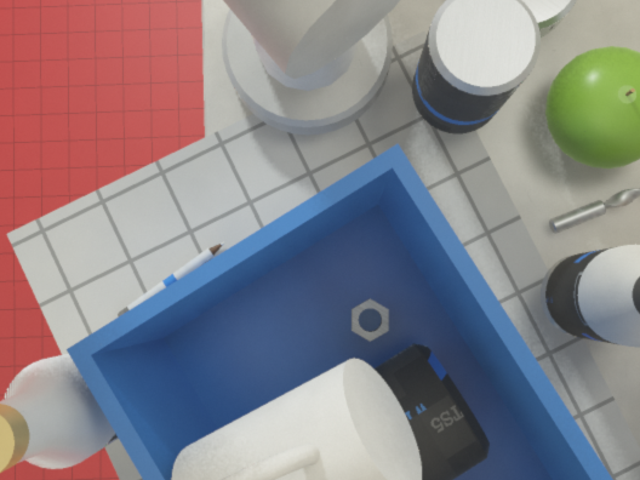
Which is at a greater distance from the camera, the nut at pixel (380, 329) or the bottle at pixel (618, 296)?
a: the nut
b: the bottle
a

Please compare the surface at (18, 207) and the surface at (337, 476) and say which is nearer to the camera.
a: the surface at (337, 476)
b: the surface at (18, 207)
a

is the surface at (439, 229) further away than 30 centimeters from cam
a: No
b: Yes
b

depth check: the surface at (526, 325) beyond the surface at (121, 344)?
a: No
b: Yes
b

